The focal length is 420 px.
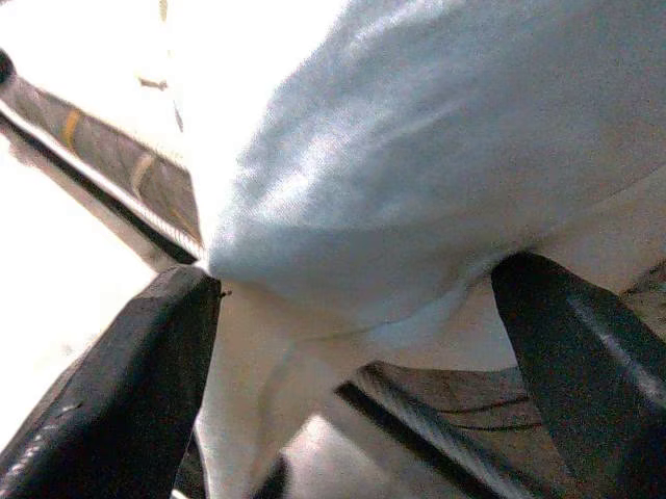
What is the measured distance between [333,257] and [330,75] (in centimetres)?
3.1

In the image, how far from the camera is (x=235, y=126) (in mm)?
80

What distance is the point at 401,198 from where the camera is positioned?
0.225 ft

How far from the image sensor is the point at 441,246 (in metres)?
0.081

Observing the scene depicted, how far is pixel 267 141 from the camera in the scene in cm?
7.3

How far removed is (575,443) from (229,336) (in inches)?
2.82

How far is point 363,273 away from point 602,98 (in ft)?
0.160

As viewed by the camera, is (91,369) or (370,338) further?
(370,338)

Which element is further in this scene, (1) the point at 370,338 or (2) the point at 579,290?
(1) the point at 370,338

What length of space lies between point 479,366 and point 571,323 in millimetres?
53

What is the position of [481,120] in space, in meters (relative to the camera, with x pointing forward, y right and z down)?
(0.062, 0.022, -0.018)

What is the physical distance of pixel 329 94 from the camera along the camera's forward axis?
2.61 inches

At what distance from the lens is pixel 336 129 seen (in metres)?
0.067

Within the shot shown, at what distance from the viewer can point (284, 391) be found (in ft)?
0.395

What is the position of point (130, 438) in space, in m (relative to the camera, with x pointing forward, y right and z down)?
(0.060, -0.029, 0.027)

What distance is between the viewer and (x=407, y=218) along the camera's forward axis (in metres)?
0.071

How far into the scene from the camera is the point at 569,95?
0.200ft

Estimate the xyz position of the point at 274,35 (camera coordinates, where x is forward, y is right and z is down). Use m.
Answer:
(0.071, -0.010, -0.035)

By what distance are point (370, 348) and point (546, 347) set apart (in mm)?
49

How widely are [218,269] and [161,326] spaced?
23 millimetres
